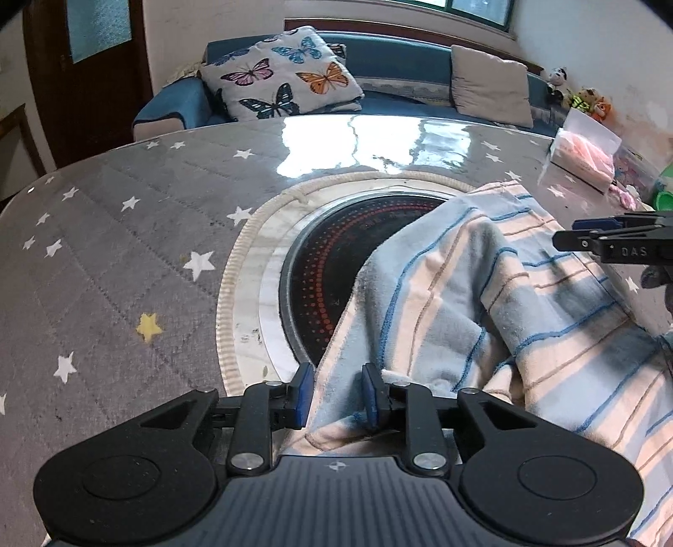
The grey star-printed table cover at (x=126, y=253) and the round black heater plate at (x=328, y=261) sit about 166 millimetres from each other.
The surface at (x=318, y=59) and the striped towel at (x=484, y=303) sit about 1422 millimetres from each other.
The surface at (x=345, y=216) and the surface at (x=93, y=153) sit about 2275 millimetres from each other.
The surface at (x=589, y=214) and the surface at (x=480, y=100) sit about 1620 millimetres from each other.
The surface at (x=241, y=338) and the surface at (x=353, y=64) sit about 1722 millimetres from each other.
Looking through the camera, the surface at (x=241, y=338) is about 175 millimetres away.
Measured from the camera, the round black heater plate at (x=328, y=261) is 219 millimetres away.
In camera coordinates, the striped towel at (x=484, y=303) has a depth of 183 millimetres.
